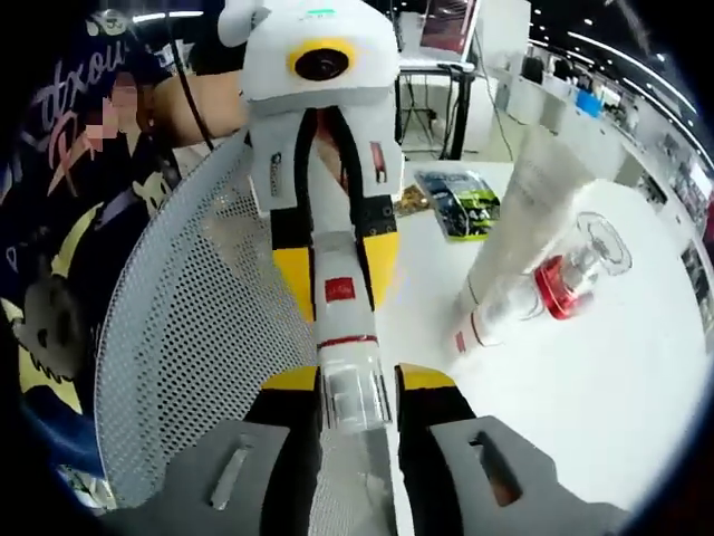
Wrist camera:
The distance between the lens and pixel x=369, y=200 is 12.6 centimeters.
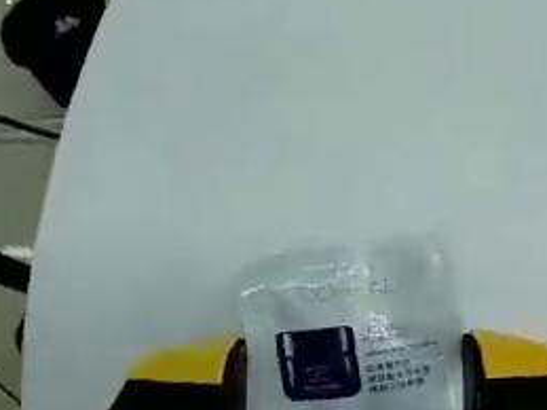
The distance between the lens and pixel x=197, y=225 is 17.1 centimeters.
